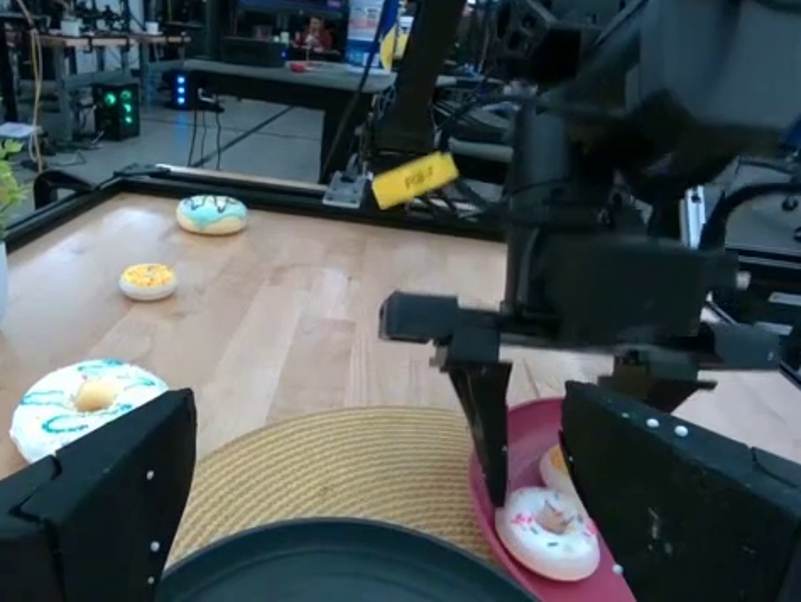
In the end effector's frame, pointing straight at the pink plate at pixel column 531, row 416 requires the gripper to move down.
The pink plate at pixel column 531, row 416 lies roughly 27.7 centimeters from the fingertips.
